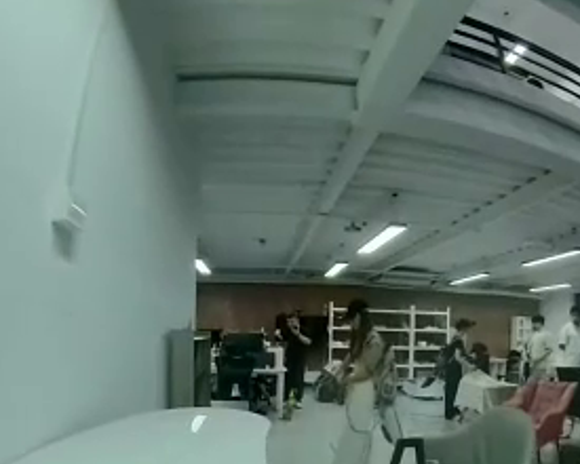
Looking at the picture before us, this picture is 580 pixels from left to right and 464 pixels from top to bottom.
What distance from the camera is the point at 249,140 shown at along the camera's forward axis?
2715 millimetres

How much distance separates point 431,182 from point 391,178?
17.36 inches

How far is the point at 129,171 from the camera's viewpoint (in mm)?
1201

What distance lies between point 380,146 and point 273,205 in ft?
4.91

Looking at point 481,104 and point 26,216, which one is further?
point 481,104

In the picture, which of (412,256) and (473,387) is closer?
(473,387)

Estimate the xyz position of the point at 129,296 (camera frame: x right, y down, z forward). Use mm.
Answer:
(-627, 225, 1142)

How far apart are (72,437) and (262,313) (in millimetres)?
4360

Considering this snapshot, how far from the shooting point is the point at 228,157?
115.21 inches

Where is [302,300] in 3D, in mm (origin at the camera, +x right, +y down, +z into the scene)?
(210, 1067, 4989)

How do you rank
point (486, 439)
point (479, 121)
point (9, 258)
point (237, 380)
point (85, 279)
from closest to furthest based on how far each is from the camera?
point (9, 258) < point (85, 279) < point (486, 439) < point (479, 121) < point (237, 380)

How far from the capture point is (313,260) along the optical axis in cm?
497.3

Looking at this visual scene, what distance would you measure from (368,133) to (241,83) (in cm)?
89.0

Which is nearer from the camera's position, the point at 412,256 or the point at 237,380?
the point at 237,380

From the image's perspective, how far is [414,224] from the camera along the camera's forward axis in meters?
4.47

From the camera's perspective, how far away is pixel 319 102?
6.819 ft

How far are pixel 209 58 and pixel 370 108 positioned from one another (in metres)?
0.96

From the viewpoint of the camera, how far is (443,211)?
4.07 metres

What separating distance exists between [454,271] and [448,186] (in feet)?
7.62

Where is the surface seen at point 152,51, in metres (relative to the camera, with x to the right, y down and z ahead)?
(-0.618, -0.901, 1.462)

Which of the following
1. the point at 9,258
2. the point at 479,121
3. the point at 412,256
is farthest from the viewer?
the point at 412,256

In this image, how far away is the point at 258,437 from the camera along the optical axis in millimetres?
705

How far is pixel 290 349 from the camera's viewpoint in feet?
15.12
